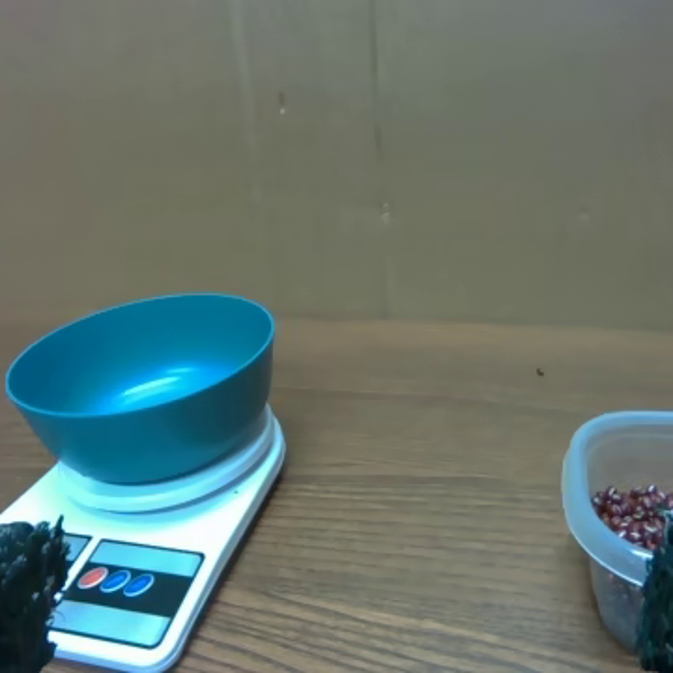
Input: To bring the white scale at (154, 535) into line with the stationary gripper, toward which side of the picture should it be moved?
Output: right
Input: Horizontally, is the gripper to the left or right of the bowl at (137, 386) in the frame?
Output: right
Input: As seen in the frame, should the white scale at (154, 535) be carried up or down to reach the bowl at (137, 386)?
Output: up
